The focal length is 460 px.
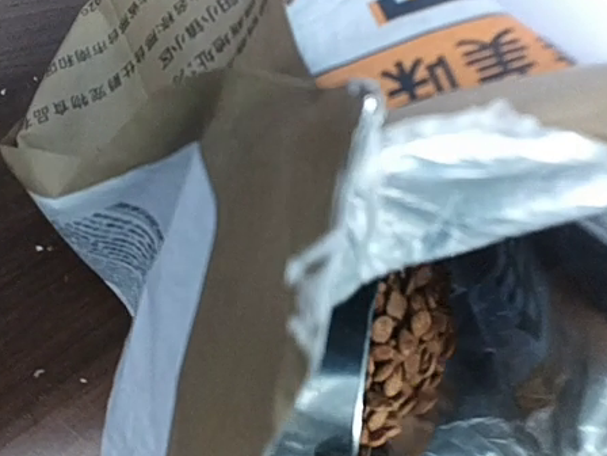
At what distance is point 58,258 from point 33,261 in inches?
0.56

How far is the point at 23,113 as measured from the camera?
21.6cm

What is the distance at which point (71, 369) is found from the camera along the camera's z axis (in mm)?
199

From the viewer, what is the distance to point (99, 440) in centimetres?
19.6

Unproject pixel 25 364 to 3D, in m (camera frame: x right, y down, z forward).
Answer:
(-0.134, 0.063, 0.184)

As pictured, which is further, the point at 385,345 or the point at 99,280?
the point at 99,280

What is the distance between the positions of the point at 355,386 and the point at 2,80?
9.64 inches

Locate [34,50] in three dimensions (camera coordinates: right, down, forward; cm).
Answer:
(-16.2, -10.5, 22.8)

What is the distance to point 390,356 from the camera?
0.106 m

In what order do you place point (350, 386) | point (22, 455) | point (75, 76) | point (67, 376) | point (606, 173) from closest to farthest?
point (606, 173) < point (350, 386) < point (75, 76) < point (22, 455) < point (67, 376)

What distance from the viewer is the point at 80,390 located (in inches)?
7.82

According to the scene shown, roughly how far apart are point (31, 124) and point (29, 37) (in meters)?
0.140

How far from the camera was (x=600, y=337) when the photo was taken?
0.090 m

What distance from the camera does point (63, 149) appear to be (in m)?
0.137

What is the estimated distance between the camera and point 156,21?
0.134m

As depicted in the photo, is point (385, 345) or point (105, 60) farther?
point (105, 60)

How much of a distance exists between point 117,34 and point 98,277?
13.1 centimetres

